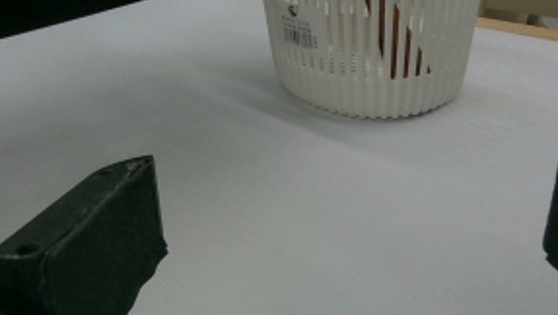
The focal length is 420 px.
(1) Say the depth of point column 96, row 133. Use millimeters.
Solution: That's 303 millimeters.
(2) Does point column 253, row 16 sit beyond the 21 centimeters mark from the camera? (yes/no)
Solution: yes
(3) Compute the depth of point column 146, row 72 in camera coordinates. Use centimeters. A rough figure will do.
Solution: Somewhere near 39 centimeters.
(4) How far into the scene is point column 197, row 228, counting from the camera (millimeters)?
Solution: That's 212 millimeters.
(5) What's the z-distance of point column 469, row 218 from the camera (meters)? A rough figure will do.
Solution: I'd estimate 0.20 meters.
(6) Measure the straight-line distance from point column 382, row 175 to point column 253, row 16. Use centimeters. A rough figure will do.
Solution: Close to 33 centimeters.
